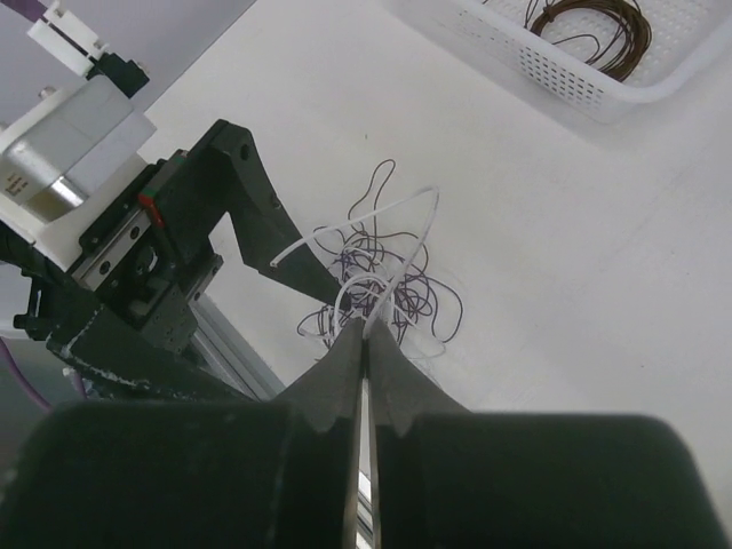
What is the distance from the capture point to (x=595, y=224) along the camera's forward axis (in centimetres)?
45.6

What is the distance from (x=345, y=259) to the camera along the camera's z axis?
0.504m

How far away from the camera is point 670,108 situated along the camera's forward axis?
1.544ft

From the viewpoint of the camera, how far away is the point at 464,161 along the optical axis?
1.657 ft

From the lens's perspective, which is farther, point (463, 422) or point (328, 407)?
point (328, 407)

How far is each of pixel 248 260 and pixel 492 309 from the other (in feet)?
0.897

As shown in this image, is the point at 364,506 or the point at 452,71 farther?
the point at 452,71

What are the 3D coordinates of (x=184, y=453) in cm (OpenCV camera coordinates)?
(-1.3, 1.2, 3.1)

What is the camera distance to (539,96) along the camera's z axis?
506 mm

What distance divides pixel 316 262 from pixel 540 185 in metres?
0.321

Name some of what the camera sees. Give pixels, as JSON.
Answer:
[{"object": "white wire", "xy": [427, 227]}]

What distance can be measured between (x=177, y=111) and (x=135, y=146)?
1.764 feet

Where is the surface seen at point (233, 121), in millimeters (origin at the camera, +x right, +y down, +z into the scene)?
(-178, -211, 593)

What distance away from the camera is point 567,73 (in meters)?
0.430

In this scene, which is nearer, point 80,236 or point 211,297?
point 80,236

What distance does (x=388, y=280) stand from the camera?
48.6 cm

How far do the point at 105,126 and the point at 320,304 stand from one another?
362 millimetres

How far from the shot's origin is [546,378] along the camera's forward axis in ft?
1.405
